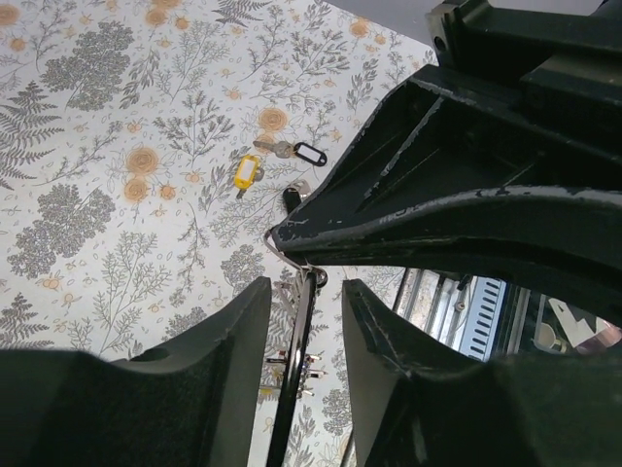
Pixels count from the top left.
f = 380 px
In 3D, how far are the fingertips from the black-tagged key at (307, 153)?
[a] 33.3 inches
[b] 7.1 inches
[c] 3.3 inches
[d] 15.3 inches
[d] 15.3 inches
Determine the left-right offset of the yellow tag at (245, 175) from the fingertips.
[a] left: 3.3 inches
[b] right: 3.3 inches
[a] left: 3.3 inches
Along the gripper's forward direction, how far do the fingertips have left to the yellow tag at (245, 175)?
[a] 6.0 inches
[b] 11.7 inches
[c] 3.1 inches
[b] 11.7 inches
